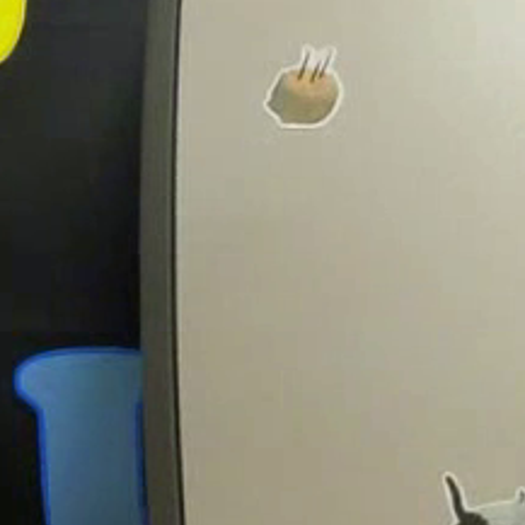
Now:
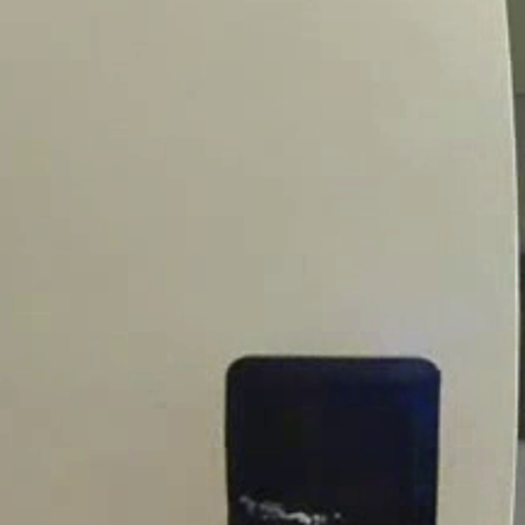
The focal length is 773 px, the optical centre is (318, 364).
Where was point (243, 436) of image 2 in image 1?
out of view
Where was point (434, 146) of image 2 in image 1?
out of view
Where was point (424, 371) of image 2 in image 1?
out of view
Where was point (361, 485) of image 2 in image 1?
out of view
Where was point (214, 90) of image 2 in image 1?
out of view
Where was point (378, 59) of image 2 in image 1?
out of view
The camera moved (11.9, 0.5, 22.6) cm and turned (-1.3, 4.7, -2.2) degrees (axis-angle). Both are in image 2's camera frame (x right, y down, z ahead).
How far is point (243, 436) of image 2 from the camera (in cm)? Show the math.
Same point in image 1: out of view, so can't triangulate
Depth by eye ≈ 10.8 cm
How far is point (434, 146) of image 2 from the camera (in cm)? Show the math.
Same point in image 1: out of view, so can't triangulate
Depth by eye ≈ 14.4 cm
